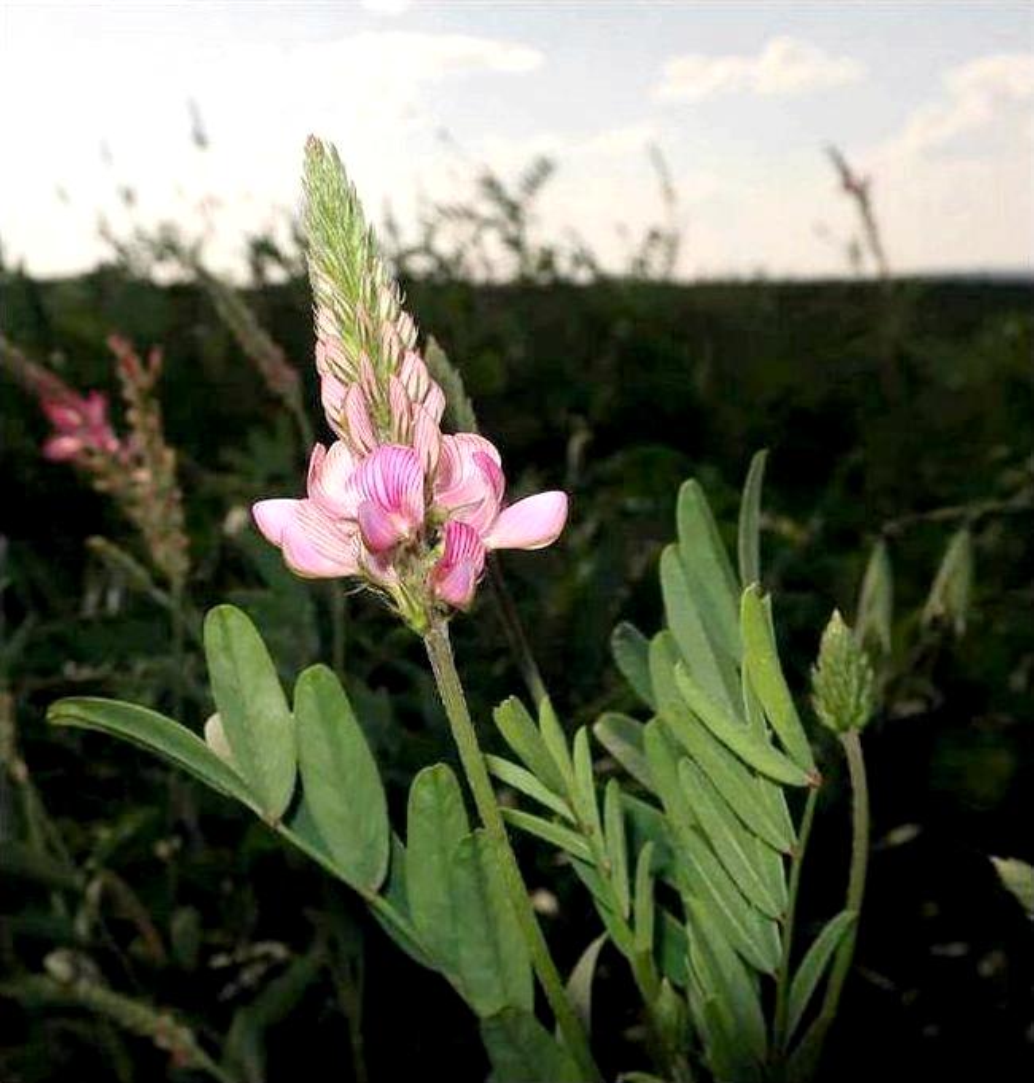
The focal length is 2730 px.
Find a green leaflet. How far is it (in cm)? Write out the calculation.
Location: (341, 780)
Opposite edges: (310, 667), (371, 891)
Apparent size = √((371 − 310)² + (891 − 667)²) = 232 px
Real size ≈ 2.5 cm
Distance from the camera = focal length × real size / apparent size = 2730 × 2.5 / 232 = 29.4 cm
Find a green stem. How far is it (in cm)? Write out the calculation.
Location: (855, 877)
Opposite edges: (816, 1061), (858, 733)
Apparent size = √((858 − 816)² + (1061 − 733)²) = 331 px
Real size ≈ 3.7 cm
Distance from the camera = focal length × real size / apparent size = 2730 × 3.7 / 331 = 30.5 cm
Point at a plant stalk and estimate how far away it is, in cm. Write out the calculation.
Location: (503, 845)
Opposite edges: (430, 628), (586, 1080)
Apparent size = √((586 − 430)² + (1080 − 628)²) = 478 px
Real size ≈ 4.7 cm
Distance from the camera = focal length × real size / apparent size = 2730 × 4.7 / 478 = 26.8 cm
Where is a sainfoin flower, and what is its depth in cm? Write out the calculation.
Location: (387, 436)
Opposite edges: (310, 140), (439, 613)
Apparent size = √((439 − 310)² + (613 − 140)²) = 490 px
Real size ≈ 4.7 cm
Distance from the camera = focal length × real size / apparent size = 2730 × 4.7 / 490 = 26.2 cm
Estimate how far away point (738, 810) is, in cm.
30.3
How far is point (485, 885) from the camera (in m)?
0.286
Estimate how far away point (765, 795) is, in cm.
30.7
